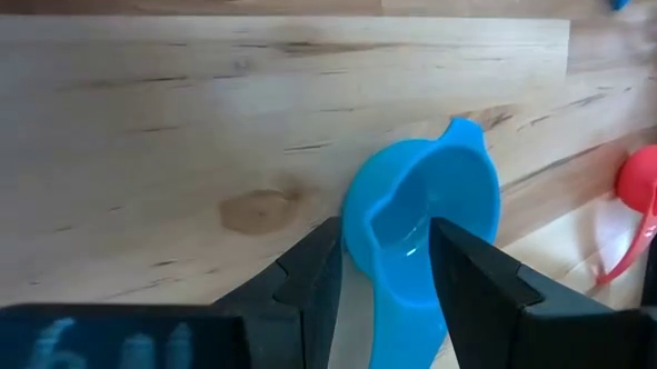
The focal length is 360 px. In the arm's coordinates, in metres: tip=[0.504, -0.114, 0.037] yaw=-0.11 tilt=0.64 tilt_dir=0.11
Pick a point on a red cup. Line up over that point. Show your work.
Red cup: at (653, 173)
Spot straight below the gripper: (362, 221)
Gap right in the image: about 0.276 m
Gap up in the image: about -0.020 m, ignoring height (the point only appears above the landing spot because of the viewpoint)
Image right, in the arm's axes = (cos(yaw), sin(yaw)) = (cos(-0.11), sin(-0.11)) = (0.994, -0.110)
Image up, in the arm's axes = (-sin(yaw), cos(yaw)) = (0.110, 0.994)
Move = gap right * image right + gap up * image up = 0.276 * (0.994, -0.110) + (-0.020) * (0.110, 0.994) = (0.272, -0.050) m
Target = tip + move = (0.504, -0.114) + (0.272, -0.050) = (0.776, -0.164) m
Distance to move = sqrt(0.272^2 + (-0.050)^2) = 0.277 m
Lined up before moving (within 0.02 m)? 0.277 >= 0.02, so no
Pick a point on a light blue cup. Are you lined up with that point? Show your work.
Light blue cup: at (426, 179)
Spot straight below the gripper: (362, 221)
Gap right in the image: about 0.045 m
Gap up in the image: about 0.005 m
Image right, in the arm's axes = (cos(yaw), sin(yaw)) = (cos(-0.11), sin(-0.11)) = (0.994, -0.110)
Image up, in the arm's axes = (-sin(yaw), cos(yaw)) = (0.110, 0.994)
Move = gap right * image right + gap up * image up = 0.045 * (0.994, -0.110) + 0.005 * (0.110, 0.994) = (0.045, 0.000) m
Target = tip + move = (0.504, -0.114) + (0.045, 0.000) = (0.549, -0.114) m
Distance to move = sqrt(0.045^2 + 0.000^2) = 0.045 m
Lined up (within 0.02 m)? 0.045 >= 0.02, so no
